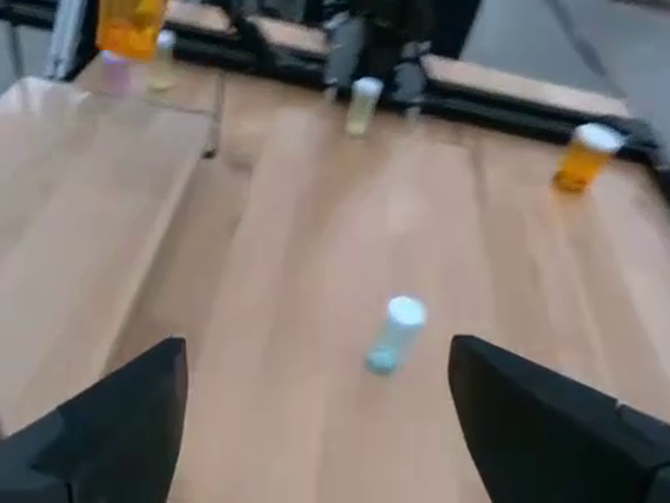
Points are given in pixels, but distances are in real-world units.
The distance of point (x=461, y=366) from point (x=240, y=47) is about 27.4 in.
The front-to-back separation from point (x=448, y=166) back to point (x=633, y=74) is 115.5 in.
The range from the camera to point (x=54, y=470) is 2.1 in.
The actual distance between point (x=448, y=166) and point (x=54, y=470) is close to 24.6 in.
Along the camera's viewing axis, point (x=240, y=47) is 28.3 in out.
